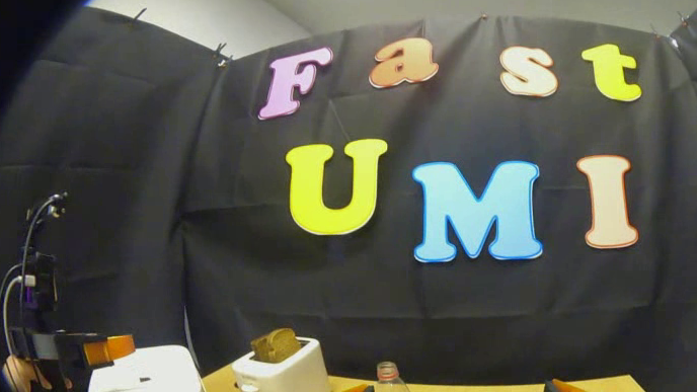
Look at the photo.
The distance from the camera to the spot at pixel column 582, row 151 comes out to 744 millimetres.
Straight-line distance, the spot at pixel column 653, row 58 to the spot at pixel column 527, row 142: 685 millimetres.
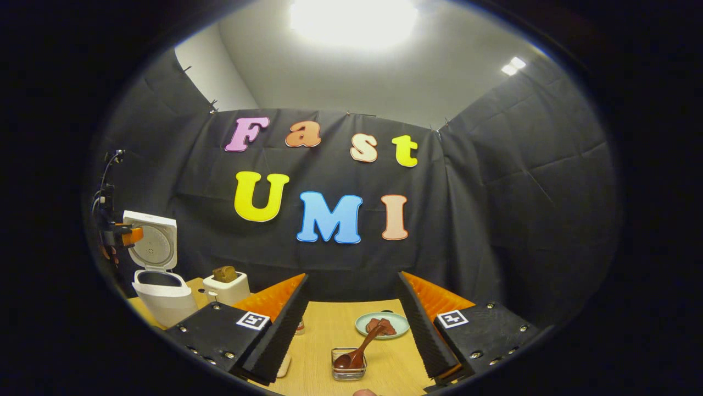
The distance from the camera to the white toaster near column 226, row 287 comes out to 426 millimetres.
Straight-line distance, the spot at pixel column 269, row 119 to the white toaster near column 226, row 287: 1213 millimetres.
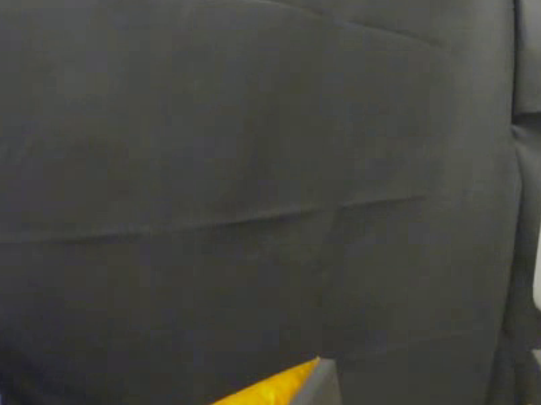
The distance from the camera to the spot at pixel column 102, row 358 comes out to 619 millimetres.
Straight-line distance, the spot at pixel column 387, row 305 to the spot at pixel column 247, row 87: 565 millimetres.
